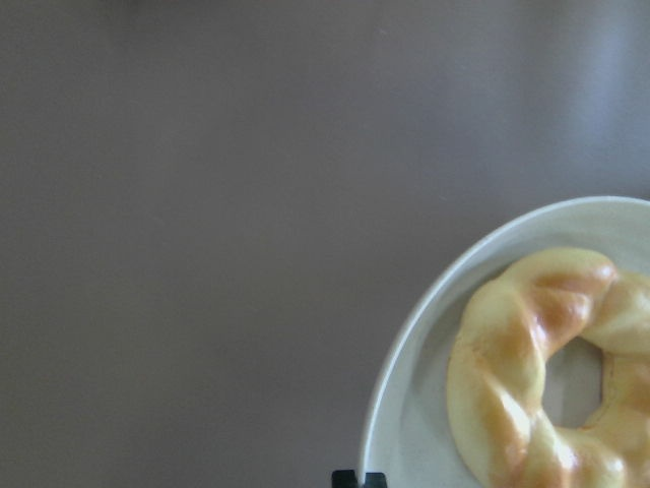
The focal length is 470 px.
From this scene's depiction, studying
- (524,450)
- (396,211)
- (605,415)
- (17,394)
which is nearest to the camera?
(524,450)

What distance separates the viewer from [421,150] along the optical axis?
0.27m

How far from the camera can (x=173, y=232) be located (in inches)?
9.23

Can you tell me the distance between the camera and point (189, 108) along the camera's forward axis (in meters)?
0.24

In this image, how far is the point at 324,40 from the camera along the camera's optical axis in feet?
0.84

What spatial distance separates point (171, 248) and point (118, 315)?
4.0 centimetres

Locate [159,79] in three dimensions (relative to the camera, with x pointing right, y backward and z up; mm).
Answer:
(-82, -235, 83)

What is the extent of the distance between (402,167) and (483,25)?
101 millimetres

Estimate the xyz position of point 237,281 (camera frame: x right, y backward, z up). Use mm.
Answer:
(-45, -241, -17)

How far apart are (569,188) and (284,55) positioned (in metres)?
0.19

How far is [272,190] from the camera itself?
24.6cm

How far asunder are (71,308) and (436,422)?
0.17m

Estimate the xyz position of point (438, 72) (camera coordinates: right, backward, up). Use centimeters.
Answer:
(6.5, -27.1, 10.0)

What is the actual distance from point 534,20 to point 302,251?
20.2 centimetres

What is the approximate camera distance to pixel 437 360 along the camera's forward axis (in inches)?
6.91

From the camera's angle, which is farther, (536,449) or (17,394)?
(17,394)

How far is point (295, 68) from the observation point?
0.823 ft

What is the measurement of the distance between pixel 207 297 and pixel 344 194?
3.53 inches

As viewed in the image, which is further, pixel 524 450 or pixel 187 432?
pixel 187 432

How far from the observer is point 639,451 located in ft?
0.56

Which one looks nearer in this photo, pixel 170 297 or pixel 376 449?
pixel 376 449

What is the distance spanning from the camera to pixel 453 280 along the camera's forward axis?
0.17 m

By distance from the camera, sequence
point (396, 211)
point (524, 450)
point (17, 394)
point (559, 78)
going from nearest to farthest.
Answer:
1. point (524, 450)
2. point (17, 394)
3. point (396, 211)
4. point (559, 78)
